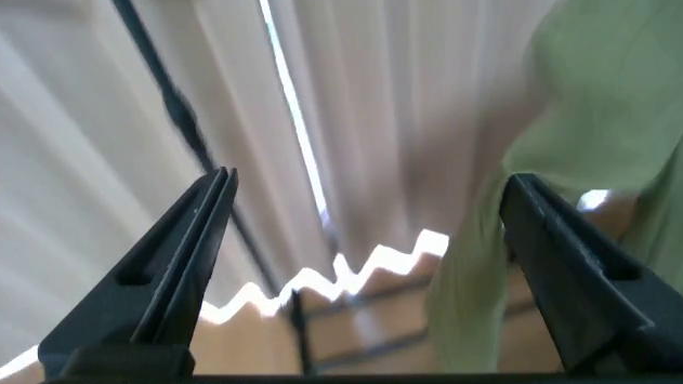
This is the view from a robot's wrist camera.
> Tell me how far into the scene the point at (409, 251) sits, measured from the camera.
43.9in
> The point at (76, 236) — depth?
30.6in
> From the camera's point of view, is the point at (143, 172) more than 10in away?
Yes
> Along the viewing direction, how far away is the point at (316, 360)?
37.6in
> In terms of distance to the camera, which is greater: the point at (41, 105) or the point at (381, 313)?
The point at (381, 313)
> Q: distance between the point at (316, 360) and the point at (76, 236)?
26.4in
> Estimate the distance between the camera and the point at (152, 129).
26.0in
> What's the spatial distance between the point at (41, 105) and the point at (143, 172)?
7.6in
